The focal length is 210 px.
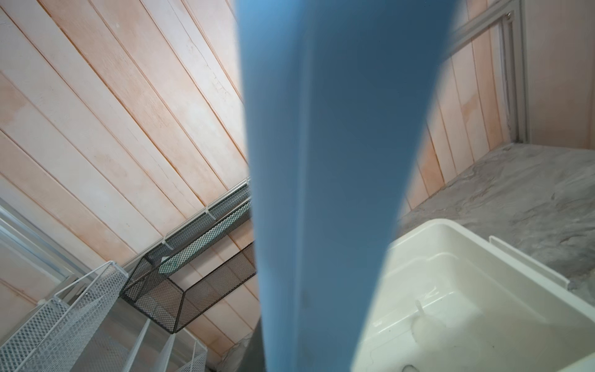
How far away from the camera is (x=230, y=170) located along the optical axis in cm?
50.5

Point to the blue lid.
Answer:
[321,193]

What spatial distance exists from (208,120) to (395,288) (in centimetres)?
52.1

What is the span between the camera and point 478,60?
1.933 ft

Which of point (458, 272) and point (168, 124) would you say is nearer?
point (458, 272)

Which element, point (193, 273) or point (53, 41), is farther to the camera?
point (193, 273)

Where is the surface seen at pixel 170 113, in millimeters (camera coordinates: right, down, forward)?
(-256, -156, 443)

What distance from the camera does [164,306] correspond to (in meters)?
0.431

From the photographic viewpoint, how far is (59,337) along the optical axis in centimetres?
28.8

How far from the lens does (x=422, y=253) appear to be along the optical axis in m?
0.406

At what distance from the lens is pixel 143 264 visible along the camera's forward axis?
17.36 inches

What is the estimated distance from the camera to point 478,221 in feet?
1.722

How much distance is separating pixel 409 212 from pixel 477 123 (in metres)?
0.330

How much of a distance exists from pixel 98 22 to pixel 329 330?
1.894 feet

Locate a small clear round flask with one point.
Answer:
(425, 329)

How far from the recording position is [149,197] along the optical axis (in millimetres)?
473

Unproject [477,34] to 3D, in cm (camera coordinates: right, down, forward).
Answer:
(50.6, -40.0, 56.5)

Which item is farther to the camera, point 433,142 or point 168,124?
point 433,142

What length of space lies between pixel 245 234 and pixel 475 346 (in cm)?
50.8
